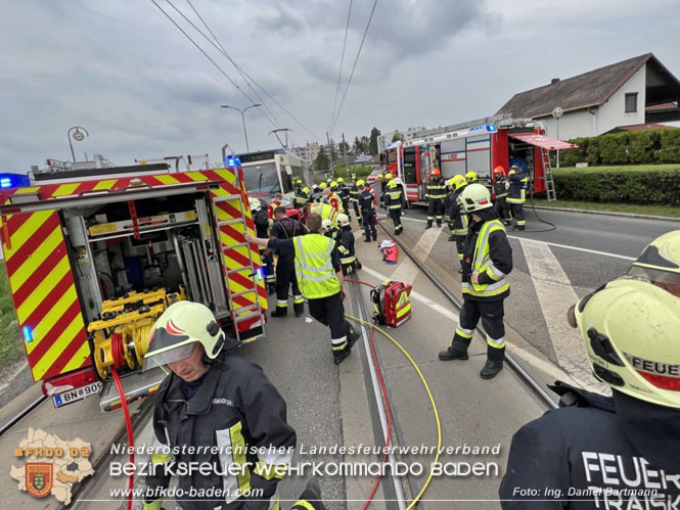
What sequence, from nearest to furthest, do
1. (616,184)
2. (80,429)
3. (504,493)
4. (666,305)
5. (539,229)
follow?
(666,305) → (504,493) → (80,429) → (539,229) → (616,184)

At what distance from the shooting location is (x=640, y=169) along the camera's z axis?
1207 cm

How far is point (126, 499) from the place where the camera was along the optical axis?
2.91 meters

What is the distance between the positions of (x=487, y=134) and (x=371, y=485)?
1229 cm

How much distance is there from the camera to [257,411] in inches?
68.8

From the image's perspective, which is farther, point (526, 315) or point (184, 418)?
point (526, 315)

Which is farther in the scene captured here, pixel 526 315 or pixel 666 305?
pixel 526 315

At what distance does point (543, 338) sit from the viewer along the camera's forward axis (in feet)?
15.1

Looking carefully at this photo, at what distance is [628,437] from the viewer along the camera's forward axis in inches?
41.8

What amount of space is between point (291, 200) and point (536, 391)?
29.7ft

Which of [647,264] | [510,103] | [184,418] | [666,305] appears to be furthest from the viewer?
[510,103]

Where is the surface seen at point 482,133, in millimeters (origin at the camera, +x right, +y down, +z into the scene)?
(4903, -4198, 12555)

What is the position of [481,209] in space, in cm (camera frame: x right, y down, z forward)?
(149, -49, 385)

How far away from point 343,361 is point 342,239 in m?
3.60

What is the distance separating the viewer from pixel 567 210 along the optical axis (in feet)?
42.0

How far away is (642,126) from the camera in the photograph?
23.2 m

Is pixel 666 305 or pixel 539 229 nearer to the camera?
pixel 666 305

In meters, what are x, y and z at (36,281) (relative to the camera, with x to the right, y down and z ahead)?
(-2.84, 0.25, 3.40)

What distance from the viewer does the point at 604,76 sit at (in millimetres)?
24344

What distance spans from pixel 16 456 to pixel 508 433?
4.60 metres

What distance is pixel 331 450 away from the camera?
313 cm

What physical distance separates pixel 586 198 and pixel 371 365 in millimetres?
13687

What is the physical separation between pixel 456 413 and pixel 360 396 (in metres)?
0.99
